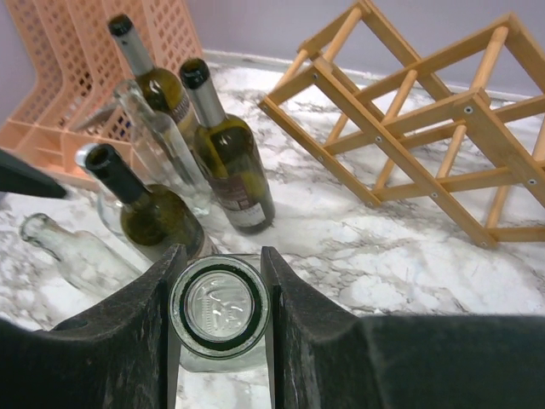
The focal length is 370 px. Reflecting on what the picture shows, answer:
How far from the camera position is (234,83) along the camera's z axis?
760mm

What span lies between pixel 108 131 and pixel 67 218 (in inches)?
7.01

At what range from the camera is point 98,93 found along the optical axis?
2.287ft

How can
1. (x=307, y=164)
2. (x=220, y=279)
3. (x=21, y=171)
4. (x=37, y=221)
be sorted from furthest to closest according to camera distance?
(x=307, y=164) → (x=37, y=221) → (x=21, y=171) → (x=220, y=279)

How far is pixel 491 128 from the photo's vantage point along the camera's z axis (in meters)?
0.35

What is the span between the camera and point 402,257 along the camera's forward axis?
1.706 ft

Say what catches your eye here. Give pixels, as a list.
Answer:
- clear glass wine bottle (220, 307)
- wooden lattice wine rack (456, 128)

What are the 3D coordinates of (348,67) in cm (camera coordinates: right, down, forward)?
(14.5, -26.4, 72.9)

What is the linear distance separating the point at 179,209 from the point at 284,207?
0.768 ft

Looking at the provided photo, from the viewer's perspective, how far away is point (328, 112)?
677 mm

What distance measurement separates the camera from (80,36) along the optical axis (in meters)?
0.63

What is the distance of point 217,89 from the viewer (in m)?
0.76

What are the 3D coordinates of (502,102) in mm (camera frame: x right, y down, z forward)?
(374, -166, 634)

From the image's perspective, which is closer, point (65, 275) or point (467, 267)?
point (65, 275)

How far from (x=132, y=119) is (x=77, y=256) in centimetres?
17.1

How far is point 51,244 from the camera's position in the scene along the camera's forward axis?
330 millimetres

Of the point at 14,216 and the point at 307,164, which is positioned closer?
the point at 307,164

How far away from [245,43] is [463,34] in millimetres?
408
